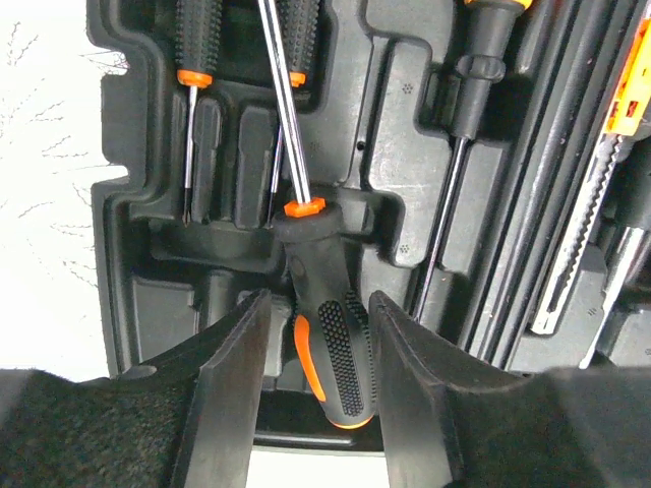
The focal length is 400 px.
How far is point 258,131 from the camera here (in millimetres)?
131

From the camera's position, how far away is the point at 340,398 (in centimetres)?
15.6

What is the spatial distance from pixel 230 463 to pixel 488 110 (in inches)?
5.34

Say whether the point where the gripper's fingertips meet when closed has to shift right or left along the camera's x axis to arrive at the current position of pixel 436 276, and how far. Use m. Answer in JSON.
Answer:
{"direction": "right", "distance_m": 0.047}

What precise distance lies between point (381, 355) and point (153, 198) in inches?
3.53

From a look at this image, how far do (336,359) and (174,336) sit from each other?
6.3 cm

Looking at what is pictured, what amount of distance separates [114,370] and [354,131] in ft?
0.413

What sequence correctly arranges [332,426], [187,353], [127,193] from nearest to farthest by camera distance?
[187,353]
[127,193]
[332,426]

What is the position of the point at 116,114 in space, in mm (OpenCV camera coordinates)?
(-63, -40, 117)

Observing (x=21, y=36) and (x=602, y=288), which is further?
(x=602, y=288)

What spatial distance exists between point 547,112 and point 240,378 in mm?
129

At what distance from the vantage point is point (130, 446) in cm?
5.0

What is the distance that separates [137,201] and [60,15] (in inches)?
2.87

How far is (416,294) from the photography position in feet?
0.522

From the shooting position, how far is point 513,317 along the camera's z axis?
6.15 inches

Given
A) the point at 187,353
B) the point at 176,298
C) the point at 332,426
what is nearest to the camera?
the point at 187,353

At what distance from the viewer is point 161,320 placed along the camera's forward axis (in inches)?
5.89

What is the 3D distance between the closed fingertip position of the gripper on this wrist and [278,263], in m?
0.022

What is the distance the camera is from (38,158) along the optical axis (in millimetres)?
152

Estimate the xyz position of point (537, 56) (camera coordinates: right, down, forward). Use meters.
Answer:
(0.070, -0.064, 0.130)

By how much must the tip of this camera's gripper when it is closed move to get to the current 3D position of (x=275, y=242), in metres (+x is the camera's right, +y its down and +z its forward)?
(-0.017, -0.021, 0.007)

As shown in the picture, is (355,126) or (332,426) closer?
(355,126)

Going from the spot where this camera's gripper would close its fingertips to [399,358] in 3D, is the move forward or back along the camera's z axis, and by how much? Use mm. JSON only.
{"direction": "back", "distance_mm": 61}

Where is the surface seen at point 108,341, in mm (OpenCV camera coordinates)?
(-80, 34, 143)

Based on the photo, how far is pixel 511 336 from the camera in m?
0.159

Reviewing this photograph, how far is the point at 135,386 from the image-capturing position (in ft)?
0.202

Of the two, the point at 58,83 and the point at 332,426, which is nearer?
the point at 58,83
